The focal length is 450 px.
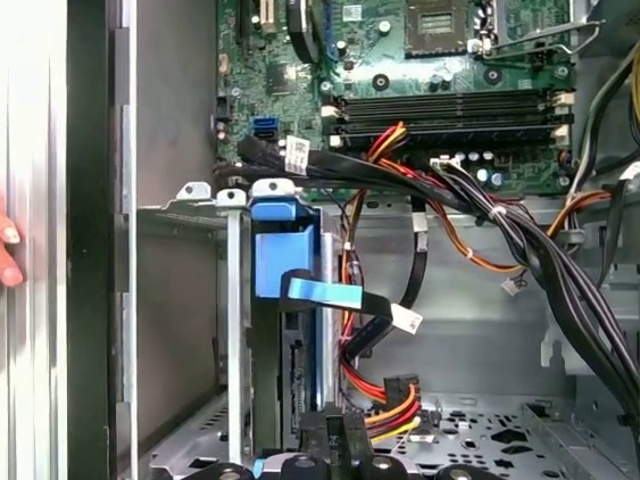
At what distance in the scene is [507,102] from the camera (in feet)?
0.989

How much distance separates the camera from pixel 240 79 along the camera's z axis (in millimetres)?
331

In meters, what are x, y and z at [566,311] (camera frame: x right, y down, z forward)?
(0.109, 0.031, 0.200)

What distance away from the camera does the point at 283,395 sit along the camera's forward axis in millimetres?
184

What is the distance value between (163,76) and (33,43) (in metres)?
0.212

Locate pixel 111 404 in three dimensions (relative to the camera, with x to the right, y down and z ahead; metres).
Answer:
(-0.083, 0.065, 0.174)

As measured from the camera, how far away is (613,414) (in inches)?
9.89

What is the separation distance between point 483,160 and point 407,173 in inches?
2.76

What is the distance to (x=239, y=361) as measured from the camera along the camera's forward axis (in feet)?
0.609

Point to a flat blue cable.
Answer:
(325, 294)

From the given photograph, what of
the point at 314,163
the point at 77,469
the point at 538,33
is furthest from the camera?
the point at 538,33

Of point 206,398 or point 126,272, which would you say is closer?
point 126,272

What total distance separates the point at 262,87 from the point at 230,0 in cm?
7.0

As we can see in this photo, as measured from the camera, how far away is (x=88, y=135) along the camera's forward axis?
17.7 cm

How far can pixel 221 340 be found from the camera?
33.7 centimetres

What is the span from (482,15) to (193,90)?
0.656 ft

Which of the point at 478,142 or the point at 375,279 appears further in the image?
the point at 375,279

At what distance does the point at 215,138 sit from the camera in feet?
1.067
